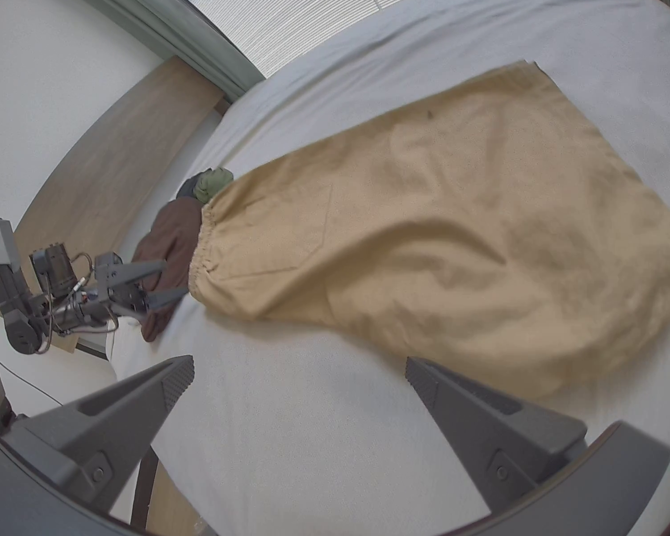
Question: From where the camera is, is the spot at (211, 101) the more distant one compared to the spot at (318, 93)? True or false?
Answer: True.

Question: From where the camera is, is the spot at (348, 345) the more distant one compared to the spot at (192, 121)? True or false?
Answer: False.

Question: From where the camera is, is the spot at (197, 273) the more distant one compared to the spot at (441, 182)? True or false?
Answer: True.

